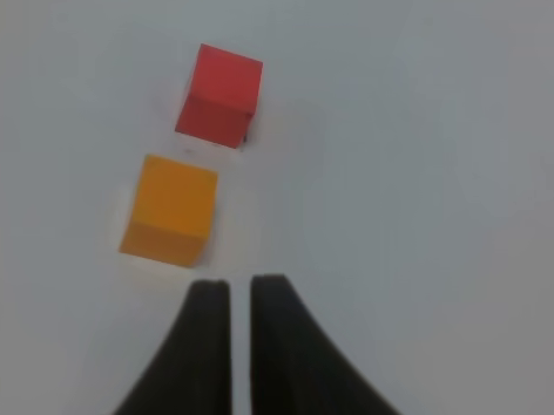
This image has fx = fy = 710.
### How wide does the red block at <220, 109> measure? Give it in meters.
0.040 m.

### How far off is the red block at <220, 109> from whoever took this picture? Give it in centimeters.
40.5 cm.

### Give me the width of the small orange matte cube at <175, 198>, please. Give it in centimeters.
3.9 cm.

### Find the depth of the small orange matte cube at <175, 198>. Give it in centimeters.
35.7 cm.

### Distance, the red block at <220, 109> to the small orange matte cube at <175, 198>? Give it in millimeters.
70 mm.

